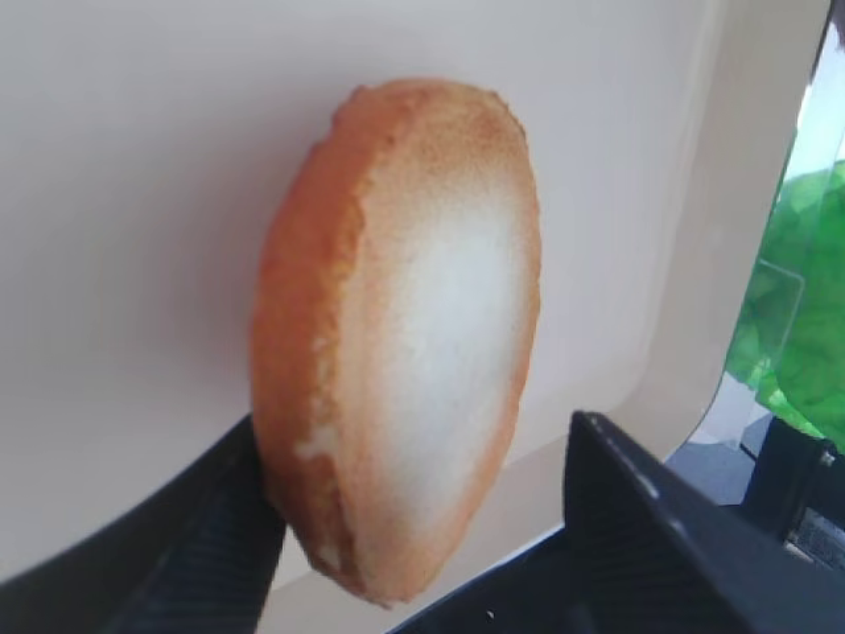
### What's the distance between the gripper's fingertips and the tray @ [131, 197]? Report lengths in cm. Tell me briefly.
The gap between the jaw tips and the tray @ [131, 197] is about 6.9 centimetres.

